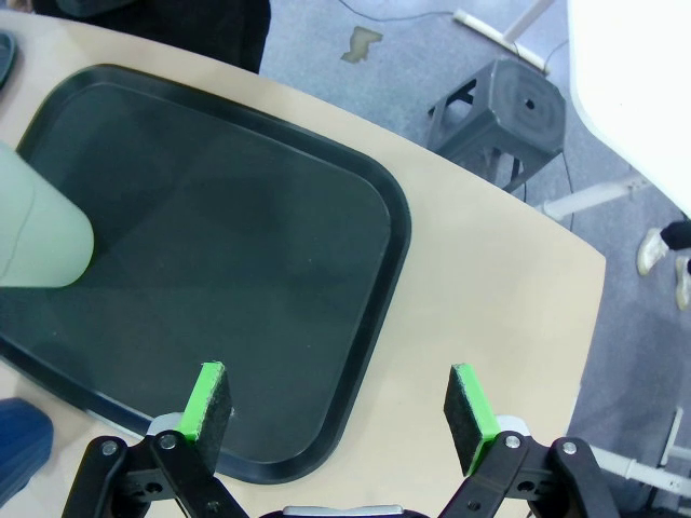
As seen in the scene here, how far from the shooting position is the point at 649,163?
0.405m

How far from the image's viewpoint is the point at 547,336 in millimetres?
338

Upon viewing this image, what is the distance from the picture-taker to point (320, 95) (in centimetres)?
119.3

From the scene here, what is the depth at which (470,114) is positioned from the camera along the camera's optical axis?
989 mm

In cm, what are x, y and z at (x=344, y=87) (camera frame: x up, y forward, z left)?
(60.4, 121.4, 0.5)

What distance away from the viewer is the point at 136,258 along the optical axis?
0.869ft

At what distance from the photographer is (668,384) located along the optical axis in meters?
1.378

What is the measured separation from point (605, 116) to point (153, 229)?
51.4cm

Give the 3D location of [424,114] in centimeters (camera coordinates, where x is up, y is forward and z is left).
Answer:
(53.0, 126.3, -27.1)

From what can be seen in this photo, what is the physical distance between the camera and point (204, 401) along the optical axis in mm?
105

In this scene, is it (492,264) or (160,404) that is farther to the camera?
(492,264)

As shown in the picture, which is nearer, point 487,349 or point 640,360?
point 487,349

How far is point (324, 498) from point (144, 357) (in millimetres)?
181

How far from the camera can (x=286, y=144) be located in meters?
0.297

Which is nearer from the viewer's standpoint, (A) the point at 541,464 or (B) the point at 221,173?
(A) the point at 541,464

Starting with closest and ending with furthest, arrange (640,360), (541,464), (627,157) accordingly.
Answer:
(541,464) → (627,157) → (640,360)

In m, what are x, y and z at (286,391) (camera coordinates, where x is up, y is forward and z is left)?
(-0.092, 0.279, 0.044)

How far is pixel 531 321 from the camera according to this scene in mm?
335

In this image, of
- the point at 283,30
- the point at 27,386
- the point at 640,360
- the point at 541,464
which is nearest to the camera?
the point at 541,464

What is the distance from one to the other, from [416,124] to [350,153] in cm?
105.9

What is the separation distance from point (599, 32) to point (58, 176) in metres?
0.687

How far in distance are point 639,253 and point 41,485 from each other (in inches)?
77.23

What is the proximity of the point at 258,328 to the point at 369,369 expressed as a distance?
0.092m
